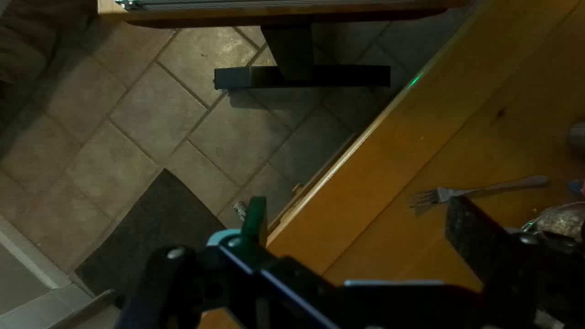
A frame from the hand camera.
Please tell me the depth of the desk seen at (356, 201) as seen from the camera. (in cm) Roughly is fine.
Estimated at 46 centimetres.
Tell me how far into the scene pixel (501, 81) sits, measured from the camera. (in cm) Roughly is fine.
I'd estimate 43 centimetres.
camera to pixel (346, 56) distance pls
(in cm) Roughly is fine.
Depth: 137 centimetres.
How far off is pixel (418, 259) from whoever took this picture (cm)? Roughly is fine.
Looks like 45 centimetres.
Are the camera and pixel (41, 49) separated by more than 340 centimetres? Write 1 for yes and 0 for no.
0
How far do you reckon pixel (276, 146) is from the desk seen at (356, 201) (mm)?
Close to 985 millimetres.
